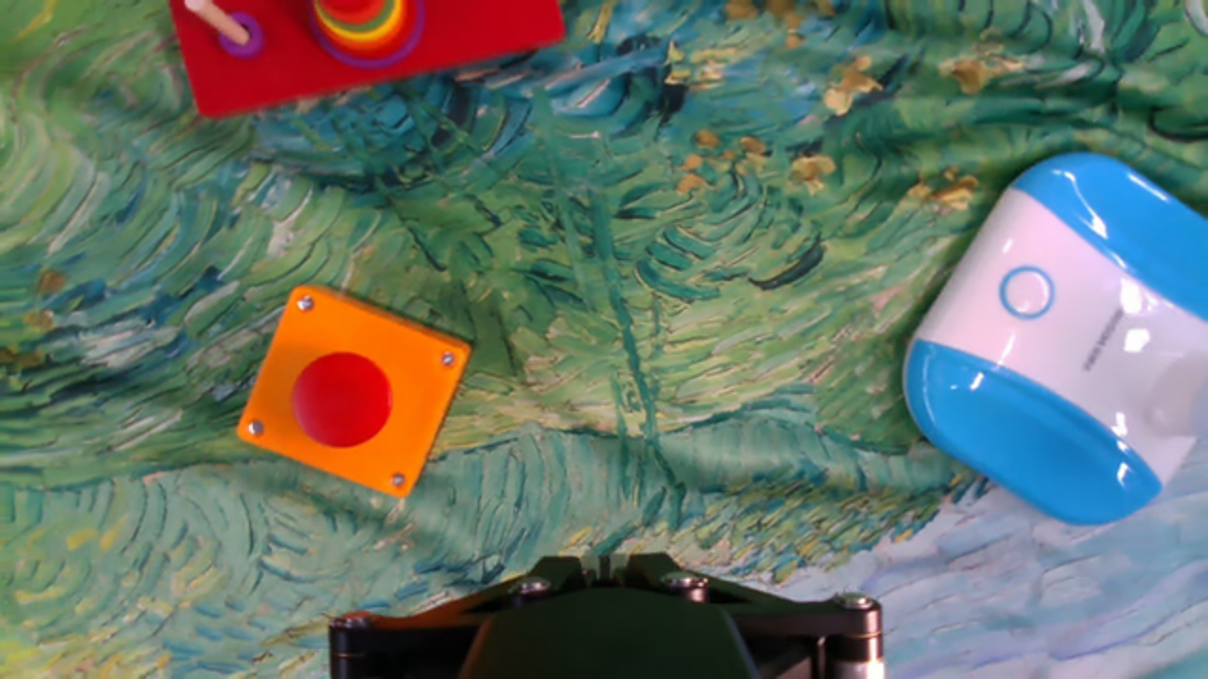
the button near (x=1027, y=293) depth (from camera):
16.7 in
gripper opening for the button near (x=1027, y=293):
1.0 in
